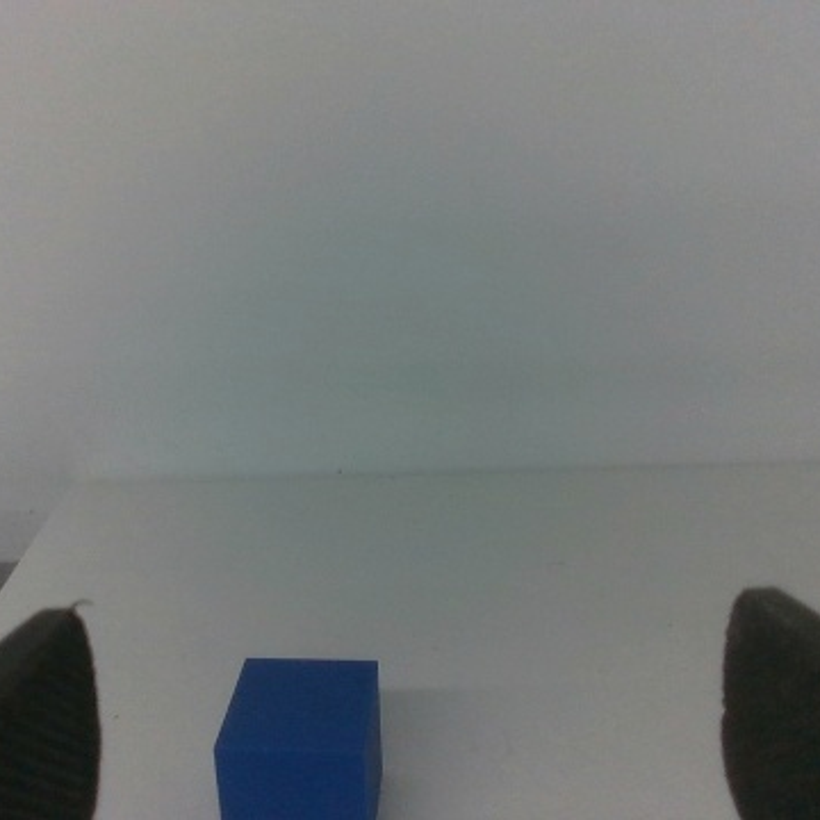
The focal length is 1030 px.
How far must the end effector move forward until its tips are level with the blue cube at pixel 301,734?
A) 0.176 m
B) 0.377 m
A
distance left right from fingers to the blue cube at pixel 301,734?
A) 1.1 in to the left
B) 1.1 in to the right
A
